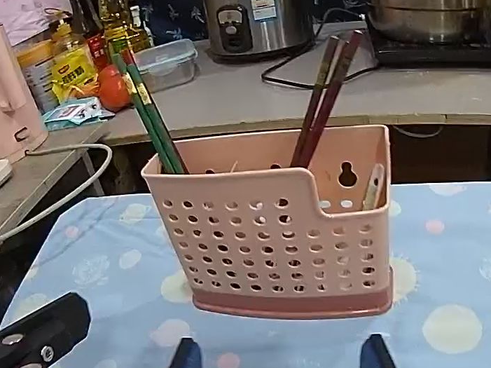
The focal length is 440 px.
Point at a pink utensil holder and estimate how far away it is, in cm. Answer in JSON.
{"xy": [268, 237], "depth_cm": 32.9}
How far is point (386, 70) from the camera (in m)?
0.757
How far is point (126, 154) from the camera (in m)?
0.876
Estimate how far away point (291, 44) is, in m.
0.886
